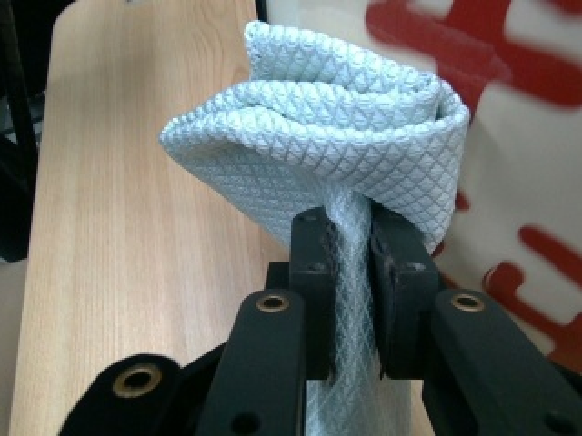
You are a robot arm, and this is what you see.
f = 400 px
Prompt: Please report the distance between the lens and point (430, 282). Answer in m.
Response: 0.072

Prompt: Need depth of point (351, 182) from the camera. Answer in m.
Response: 0.089

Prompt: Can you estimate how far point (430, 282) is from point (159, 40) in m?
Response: 0.240

